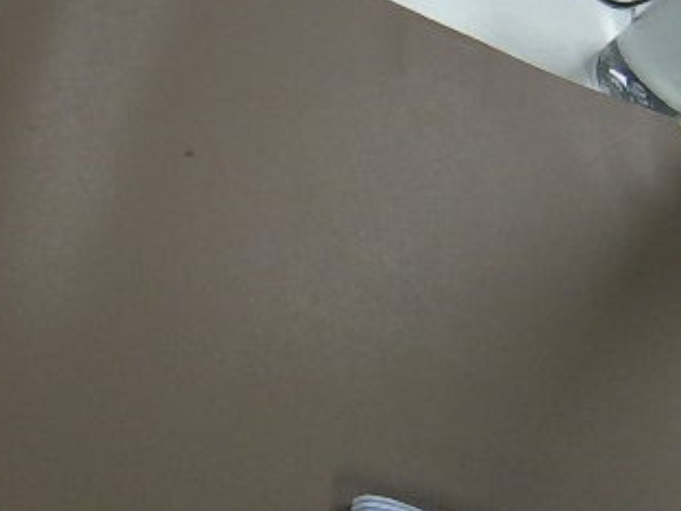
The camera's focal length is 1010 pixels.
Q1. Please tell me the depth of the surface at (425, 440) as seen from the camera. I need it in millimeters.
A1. 385 mm

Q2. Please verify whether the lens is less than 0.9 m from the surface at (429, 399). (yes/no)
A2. yes

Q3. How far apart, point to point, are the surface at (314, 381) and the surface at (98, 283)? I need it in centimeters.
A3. 8.6 cm

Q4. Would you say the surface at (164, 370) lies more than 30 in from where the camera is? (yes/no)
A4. no

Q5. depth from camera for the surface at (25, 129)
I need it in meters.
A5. 0.357 m

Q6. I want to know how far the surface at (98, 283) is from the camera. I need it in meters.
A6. 0.348 m

